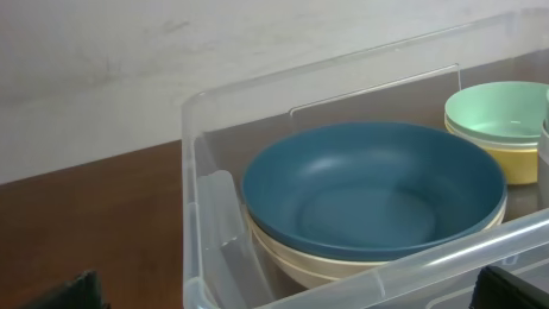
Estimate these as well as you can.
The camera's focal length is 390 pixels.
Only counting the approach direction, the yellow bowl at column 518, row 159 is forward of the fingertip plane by 8.9 in.
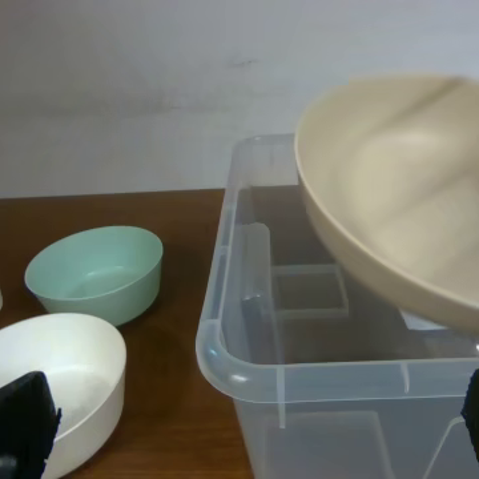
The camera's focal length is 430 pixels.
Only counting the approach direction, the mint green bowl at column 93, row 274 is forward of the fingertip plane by 11.9 in.
